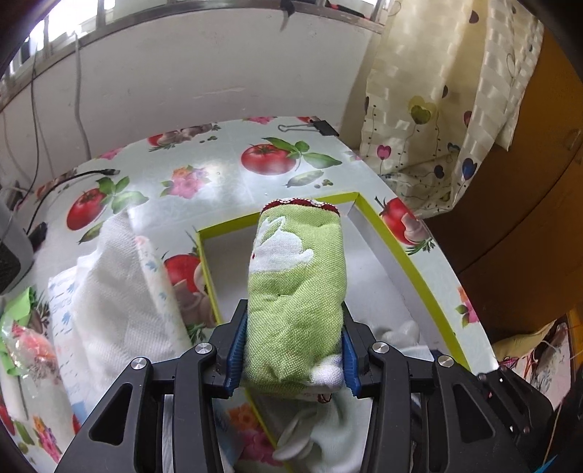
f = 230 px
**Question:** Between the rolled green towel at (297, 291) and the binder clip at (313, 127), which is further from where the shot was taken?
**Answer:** the binder clip

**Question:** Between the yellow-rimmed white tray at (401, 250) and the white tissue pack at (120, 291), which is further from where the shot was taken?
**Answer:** the yellow-rimmed white tray

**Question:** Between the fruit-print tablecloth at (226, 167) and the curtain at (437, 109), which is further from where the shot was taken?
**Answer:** the curtain

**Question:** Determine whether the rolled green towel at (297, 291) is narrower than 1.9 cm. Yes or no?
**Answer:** no

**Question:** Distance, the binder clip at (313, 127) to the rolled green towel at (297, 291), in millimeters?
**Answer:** around 312 mm

